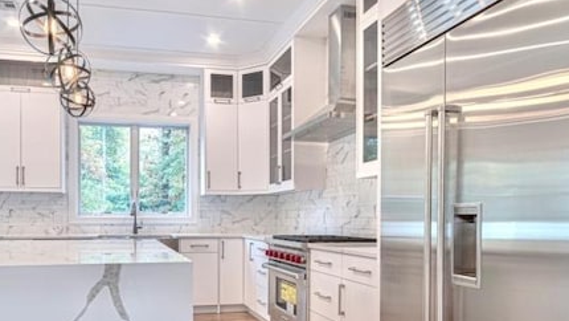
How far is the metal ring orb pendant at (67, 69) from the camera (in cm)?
299.2
